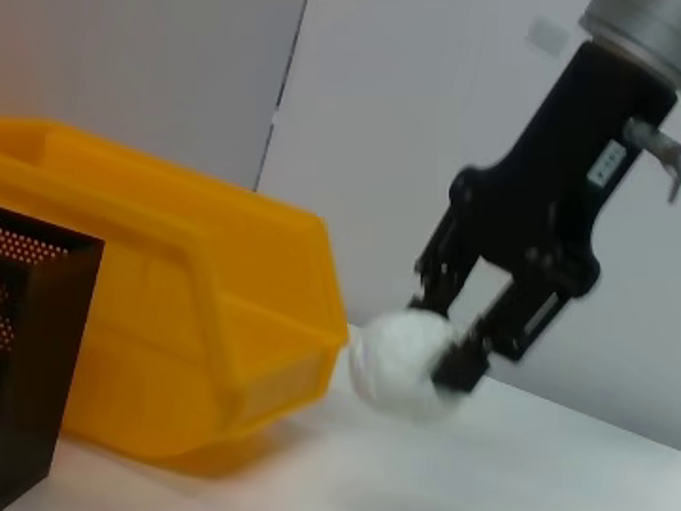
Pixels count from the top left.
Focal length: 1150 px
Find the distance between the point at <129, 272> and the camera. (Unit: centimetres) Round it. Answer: 53
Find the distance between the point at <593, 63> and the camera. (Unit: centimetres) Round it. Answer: 47
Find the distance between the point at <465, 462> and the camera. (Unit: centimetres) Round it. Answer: 68
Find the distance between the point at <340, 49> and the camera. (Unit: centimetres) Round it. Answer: 94
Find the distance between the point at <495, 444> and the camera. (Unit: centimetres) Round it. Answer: 72
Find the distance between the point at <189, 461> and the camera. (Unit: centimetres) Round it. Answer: 57
